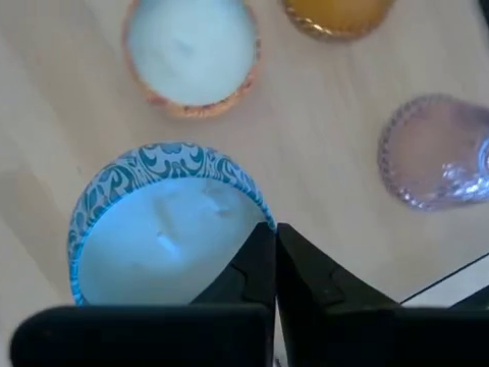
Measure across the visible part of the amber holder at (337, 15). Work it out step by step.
Actual size ≈ 4.9 cm
Edge pixels: (291, 20), (382, 20)
Size in the image = 382 - 291 = 91 px
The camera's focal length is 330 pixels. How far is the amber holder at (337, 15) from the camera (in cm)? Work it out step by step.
Distance = focal length × actual size / size in the image = 330 × 4.9 / 91 = 17.8 cm
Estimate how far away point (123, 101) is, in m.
0.310
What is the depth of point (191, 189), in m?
0.101
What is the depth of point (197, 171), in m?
0.099
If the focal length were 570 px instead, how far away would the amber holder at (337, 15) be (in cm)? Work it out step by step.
Distance = focal length × actual size / size in the image = 570 × 4.9 / 91 = 30.7 cm
